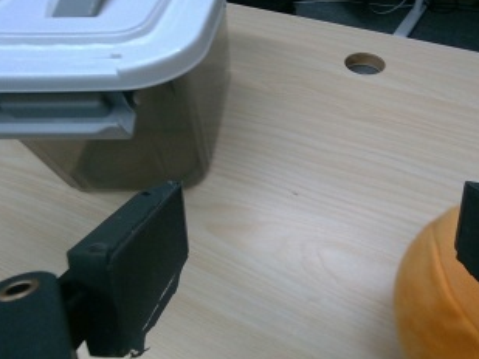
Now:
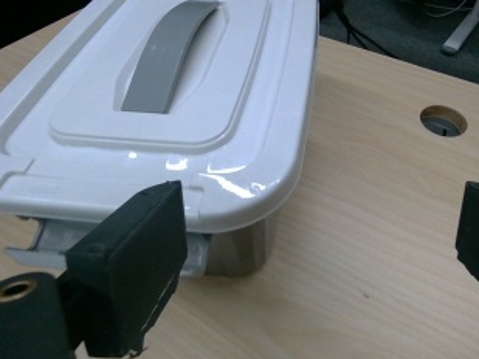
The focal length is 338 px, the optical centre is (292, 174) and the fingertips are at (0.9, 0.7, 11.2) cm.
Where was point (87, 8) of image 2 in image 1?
out of view
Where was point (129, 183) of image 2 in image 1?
[59, 60]
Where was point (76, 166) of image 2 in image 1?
[11, 54]
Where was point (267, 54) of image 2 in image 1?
out of view
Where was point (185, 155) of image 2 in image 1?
[108, 44]
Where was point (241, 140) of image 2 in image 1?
[157, 32]
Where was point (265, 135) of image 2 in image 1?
[177, 25]
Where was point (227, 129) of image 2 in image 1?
[144, 23]
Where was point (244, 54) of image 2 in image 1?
out of view
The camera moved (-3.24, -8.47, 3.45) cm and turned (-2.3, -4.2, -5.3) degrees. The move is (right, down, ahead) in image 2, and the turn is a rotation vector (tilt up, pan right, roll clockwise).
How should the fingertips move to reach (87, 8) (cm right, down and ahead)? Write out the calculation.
Same point in image 1: out of view, so can't triangulate
Depth: about 24.8 cm
Right of the camera: about -15.2 cm
Down from the camera: about -12.3 cm
From the fingertips = (right, down, depth) - fingertips = (-15.2, -12.3, 24.8) - (0.9, 0.7, 11.2) = (-16.1, -13.0, 13.6) cm
Between the fingers? no
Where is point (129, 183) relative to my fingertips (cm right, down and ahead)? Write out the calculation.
Same point in image 1: (59, 60)
Lens distortion: small
Without the rotation = (59, 60) rotated by (2.3, 4.2, 5.3) degrees = (102, 31)
Disparity in y = 31 - 183 = -152 px
Pixels from centre = 31 - 174 = -143 px
Depth = (focal length * move down - pixels from centre * move ahead) / disparity = (338 * (-8.47) - (-143) * 3.45) / (-152) = (-2862.86 - (-493.35)) / (-152) = -2369.51 / (-152) = 15.6 cm
Right of the camera = (x - centre x) * depth / focal length = (129 - 292) * 15.6 / 338 = -7.5 cm
Down from the camera = (y - centre y) * depth / focal length = (183 - 174) * 15.6 / 338 = 0.4 cm
From the fingertips = (right, down, depth) - fingertips = (-7.5, 0.4, 15.6) - (0.9, 0.7, 11.2) = (-8.4, -0.3, 4.4) cm
Between the fingers? no
